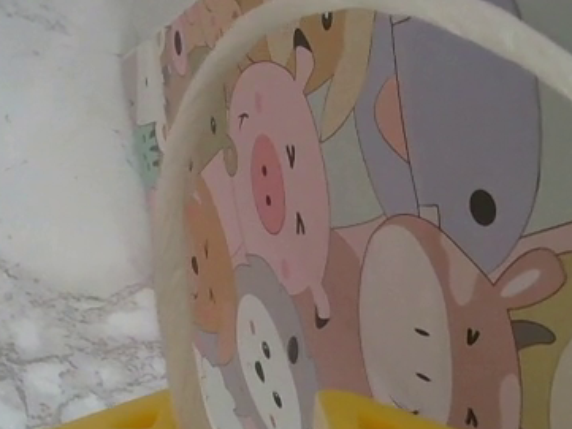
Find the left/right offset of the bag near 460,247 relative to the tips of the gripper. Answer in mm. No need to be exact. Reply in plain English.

For the bag near 460,247: 35 millimetres right.

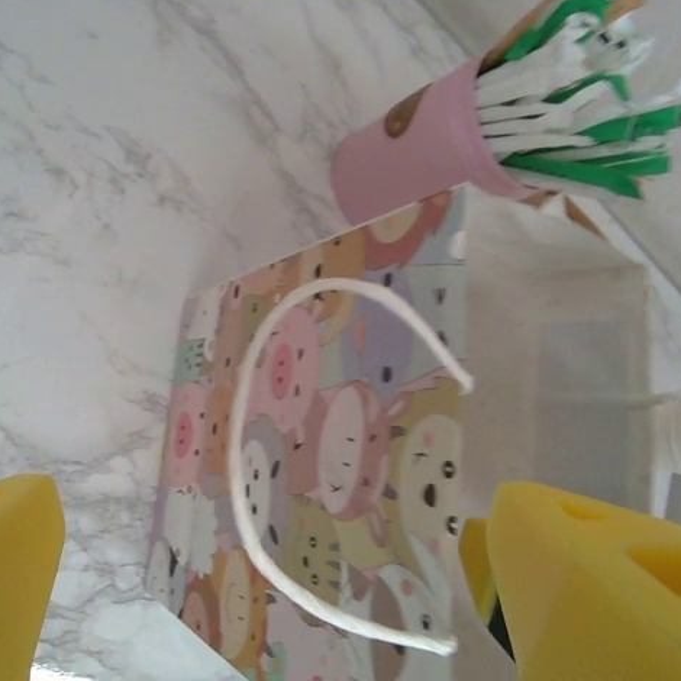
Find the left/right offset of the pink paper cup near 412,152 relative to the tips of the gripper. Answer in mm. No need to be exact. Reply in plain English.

For the pink paper cup near 412,152: 98 millimetres right.

